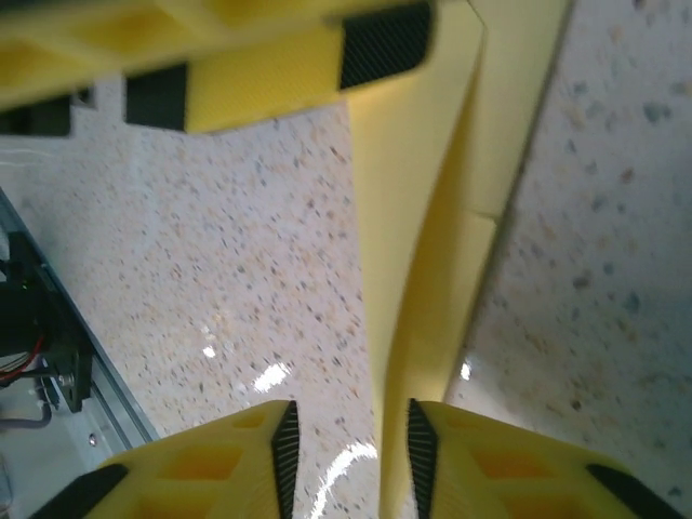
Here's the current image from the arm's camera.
(1) How far does the paper at (x=416, y=216) lie from the point of view of this shot, in cm? A rough figure will do. Return JSON.
Solution: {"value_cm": 11}
(2) How much distance separates the camera from the spot at (x=242, y=122), in cm? A rough figure will do. Return JSON.
Solution: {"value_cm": 11}
(3) I want to know how far the spot at (x=134, y=422) is from the camera. (Unit: cm) A rough figure will do. Return JSON.
Solution: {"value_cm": 27}
(4) Find the distance between the spot at (x=292, y=96) and the camera. (Unit: cm) A rough figure will do. Return JSON.
Solution: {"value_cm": 10}
(5) How far do you reckon the spot at (x=134, y=422) is from the paper at (x=416, y=216), in cm? A rough figure will do. Return JSON.
Solution: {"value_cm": 25}
(6) Which is closest to the camera between the spot at (x=404, y=257) and the spot at (x=471, y=467)? Return JSON.
Solution: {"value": "spot at (x=471, y=467)"}
(7) If you measured straight from the spot at (x=404, y=257) to the spot at (x=353, y=224) with a ruler, what would you get, in cm? A rough figure will do. Return JSON.
Solution: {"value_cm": 2}
(8) How far off is the spot at (x=353, y=224) from whoever took this picture, in cm? A rough figure will do. Return JSON.
Solution: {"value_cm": 13}
